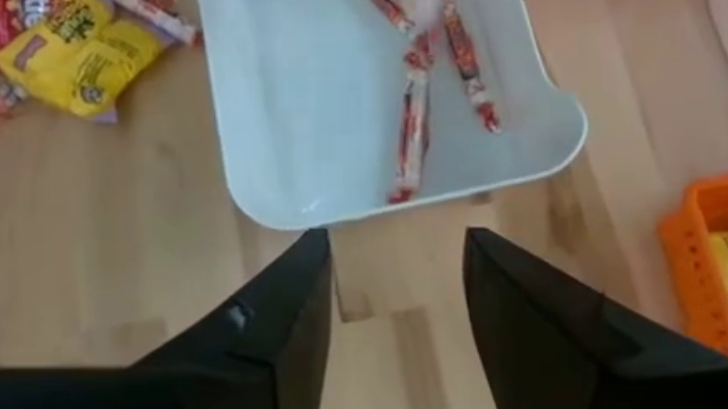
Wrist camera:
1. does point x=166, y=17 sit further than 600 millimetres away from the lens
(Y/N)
N.
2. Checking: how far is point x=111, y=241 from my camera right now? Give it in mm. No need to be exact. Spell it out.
Two hundred eighty-four millimetres.
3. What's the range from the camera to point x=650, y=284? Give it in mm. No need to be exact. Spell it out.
Two hundred seventy-two millimetres.
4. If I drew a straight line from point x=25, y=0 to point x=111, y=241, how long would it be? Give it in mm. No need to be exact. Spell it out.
One hundred forty-six millimetres.
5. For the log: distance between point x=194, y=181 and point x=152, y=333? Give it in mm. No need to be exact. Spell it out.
Eighty millimetres.
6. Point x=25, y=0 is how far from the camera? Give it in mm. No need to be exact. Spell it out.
Two hundred ninety-five millimetres.
